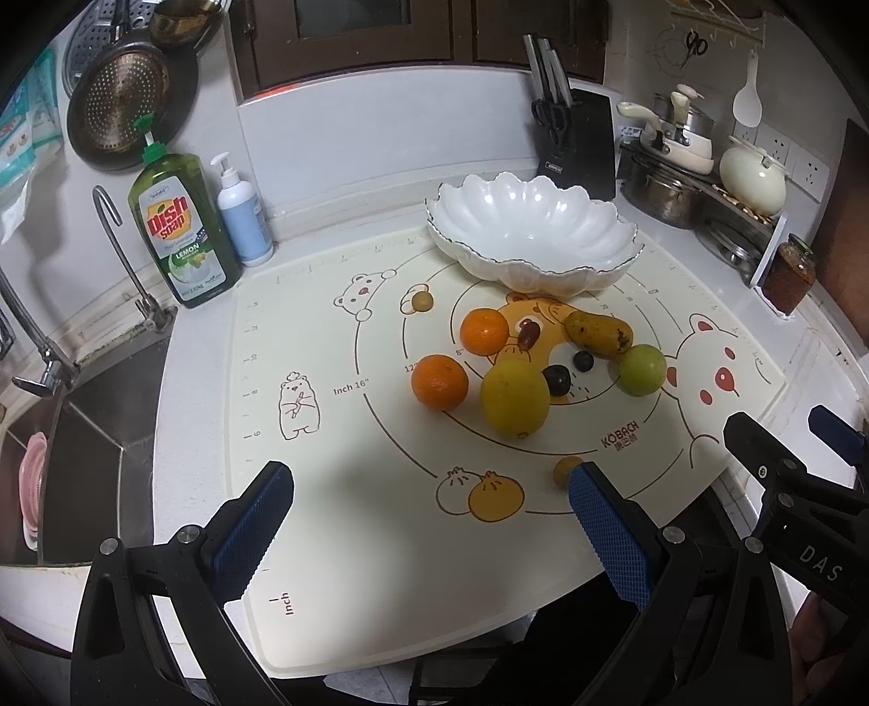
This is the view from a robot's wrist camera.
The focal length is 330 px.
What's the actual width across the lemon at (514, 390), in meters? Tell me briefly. The lemon at (514, 390) has a width of 0.053 m.
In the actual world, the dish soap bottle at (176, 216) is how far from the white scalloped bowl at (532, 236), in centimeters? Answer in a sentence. Measured in 3D, the distance from the dish soap bottle at (176, 216) to the white scalloped bowl at (532, 236) is 49.9 cm.
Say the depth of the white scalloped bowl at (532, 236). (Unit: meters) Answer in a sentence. The camera is separated from the white scalloped bowl at (532, 236) by 0.454 m.
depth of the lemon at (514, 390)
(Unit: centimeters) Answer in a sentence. From the viewpoint of this photo, the lemon at (514, 390) is 23.9 cm away.
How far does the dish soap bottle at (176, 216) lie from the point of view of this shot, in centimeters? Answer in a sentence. The depth of the dish soap bottle at (176, 216) is 30.1 cm.
